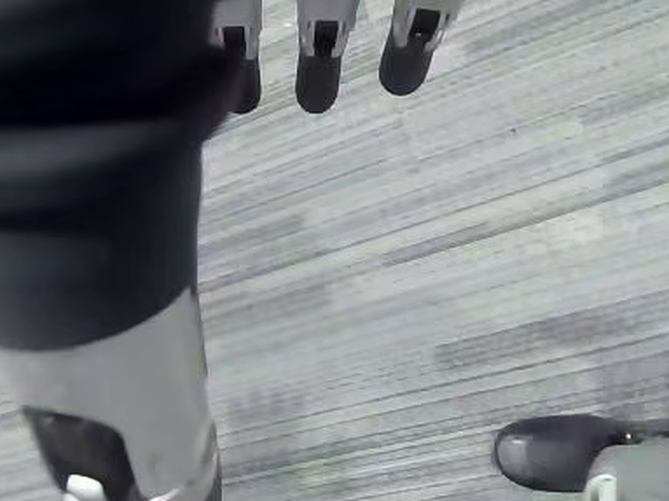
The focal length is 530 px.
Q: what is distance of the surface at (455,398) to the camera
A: 58.0 centimetres
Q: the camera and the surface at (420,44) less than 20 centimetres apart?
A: Yes
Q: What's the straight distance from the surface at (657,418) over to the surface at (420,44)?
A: 50.6 centimetres
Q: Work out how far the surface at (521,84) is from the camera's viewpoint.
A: 62.5 centimetres
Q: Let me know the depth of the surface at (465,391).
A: 57.9 centimetres
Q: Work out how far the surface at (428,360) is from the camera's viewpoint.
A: 59.3 centimetres
